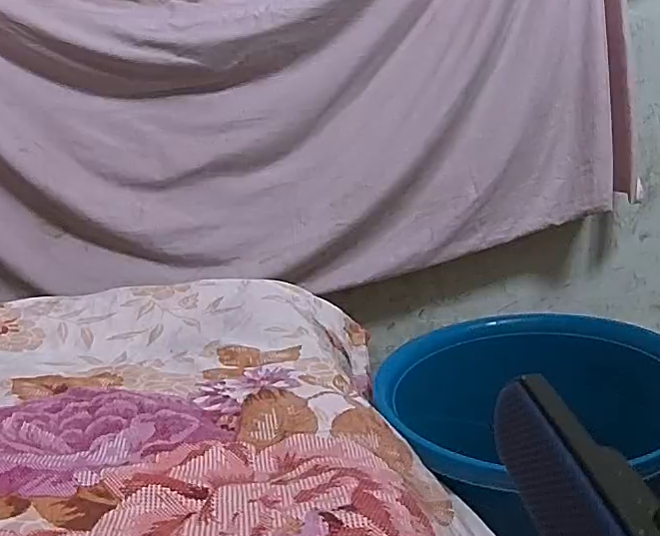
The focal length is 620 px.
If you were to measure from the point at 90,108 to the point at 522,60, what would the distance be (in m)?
0.927

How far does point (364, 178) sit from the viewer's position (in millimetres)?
1245

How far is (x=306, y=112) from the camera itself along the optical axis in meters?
1.225

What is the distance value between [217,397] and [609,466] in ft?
0.890

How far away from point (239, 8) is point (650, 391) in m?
1.042

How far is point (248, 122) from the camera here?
3.994ft

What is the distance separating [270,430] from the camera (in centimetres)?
29.8

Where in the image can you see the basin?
(549, 365)

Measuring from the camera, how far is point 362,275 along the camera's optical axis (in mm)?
1292

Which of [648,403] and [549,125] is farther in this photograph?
[549,125]

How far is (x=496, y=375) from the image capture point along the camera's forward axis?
55.4 centimetres

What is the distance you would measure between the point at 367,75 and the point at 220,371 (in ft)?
3.234

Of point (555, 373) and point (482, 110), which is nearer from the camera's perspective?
point (555, 373)

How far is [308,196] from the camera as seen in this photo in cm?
124.6

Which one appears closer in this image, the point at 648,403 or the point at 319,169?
the point at 648,403

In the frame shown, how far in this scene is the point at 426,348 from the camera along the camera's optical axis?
527 mm

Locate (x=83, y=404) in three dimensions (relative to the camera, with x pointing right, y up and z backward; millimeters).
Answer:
(-131, -77, -310)

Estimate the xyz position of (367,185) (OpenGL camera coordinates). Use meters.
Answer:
(0.079, 0.167, -1.245)
